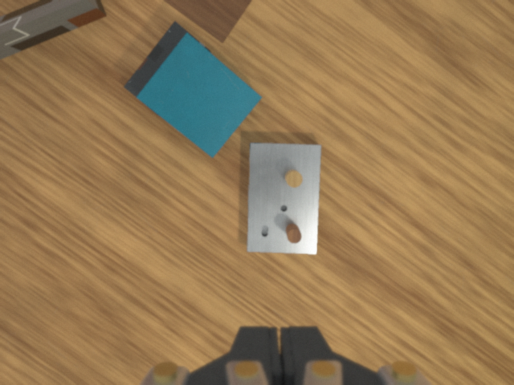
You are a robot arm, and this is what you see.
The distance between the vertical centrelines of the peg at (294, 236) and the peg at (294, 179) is 4.7 cm.
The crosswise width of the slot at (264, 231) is 0.6 cm.
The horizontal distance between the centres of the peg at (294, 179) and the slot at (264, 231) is 5.3 cm.
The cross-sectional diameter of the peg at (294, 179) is 1.4 cm.
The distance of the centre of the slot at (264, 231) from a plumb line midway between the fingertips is 2.8 cm.
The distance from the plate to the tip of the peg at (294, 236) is 2.6 cm.
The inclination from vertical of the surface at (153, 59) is 90 degrees.
